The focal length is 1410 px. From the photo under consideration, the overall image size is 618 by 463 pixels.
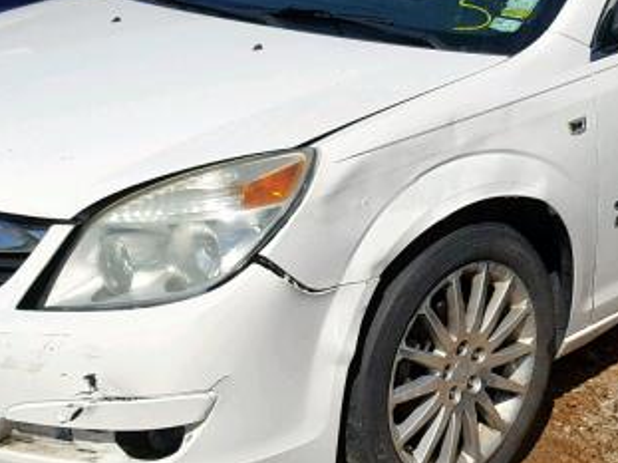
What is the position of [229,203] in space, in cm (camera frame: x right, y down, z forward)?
(-17, -6, 300)

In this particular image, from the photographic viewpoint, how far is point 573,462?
3.78 m

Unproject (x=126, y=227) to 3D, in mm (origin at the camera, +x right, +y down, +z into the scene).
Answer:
(-381, -8, 2985)

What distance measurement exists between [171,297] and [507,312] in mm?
966

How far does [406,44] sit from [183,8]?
83 centimetres

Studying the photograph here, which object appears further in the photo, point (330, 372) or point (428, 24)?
point (428, 24)

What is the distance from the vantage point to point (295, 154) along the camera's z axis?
3054mm

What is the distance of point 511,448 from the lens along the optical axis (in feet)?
11.8

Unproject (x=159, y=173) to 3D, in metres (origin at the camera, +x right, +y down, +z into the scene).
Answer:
(-0.31, -0.12, 3.02)

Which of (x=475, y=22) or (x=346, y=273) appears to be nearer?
(x=346, y=273)

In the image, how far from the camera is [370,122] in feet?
10.4

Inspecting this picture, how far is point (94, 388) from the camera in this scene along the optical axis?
9.60 feet

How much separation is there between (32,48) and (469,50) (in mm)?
1197

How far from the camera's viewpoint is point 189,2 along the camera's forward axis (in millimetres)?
4183

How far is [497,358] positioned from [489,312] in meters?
0.13

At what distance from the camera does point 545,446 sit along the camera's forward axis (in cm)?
386

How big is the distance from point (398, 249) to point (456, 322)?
329 millimetres

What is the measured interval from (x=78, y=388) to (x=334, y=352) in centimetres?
55

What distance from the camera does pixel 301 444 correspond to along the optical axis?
309 cm

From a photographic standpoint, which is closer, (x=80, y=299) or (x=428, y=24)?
(x=80, y=299)

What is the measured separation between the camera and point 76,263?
9.79 feet
